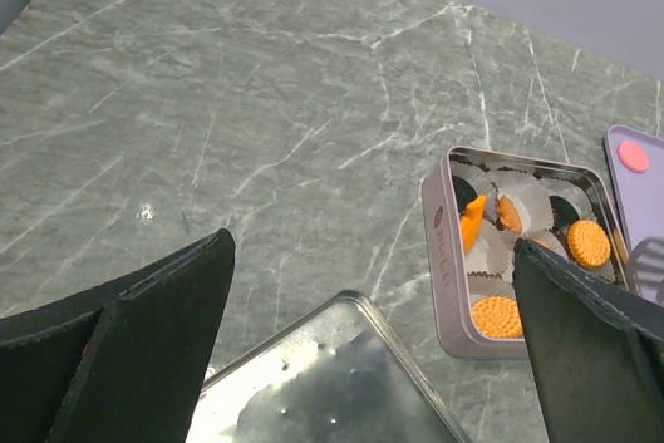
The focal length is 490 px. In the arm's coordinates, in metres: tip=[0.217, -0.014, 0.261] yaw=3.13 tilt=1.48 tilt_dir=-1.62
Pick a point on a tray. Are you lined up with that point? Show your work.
Tray: at (330, 404)
Where the gripper would land if it went straight down: (255, 398)
Offset right in the image ≈ 0.055 m
Offset up in the image ≈ 0.000 m
Image right, in the arm's axes = (cos(yaw), sin(yaw)) = (cos(3.13), sin(3.13)) = (-1.000, 0.012)
Image up, in the arm's axes = (-sin(yaw), cos(yaw)) = (-0.012, -1.000)
Move = offset right × image right + offset up × image up = 0.055 × (-1.000, 0.012) + 0.000 × (-0.012, -1.000) = (-0.055, 0.001) m
Target = tip + move = (0.217, -0.014) + (-0.055, 0.001) = (0.162, -0.013) m
Distance to move = √((-0.055)² + 0.001²) = 0.055 m
Lined up (within 0.02 m)? 0.055 ≥ 0.02, so no
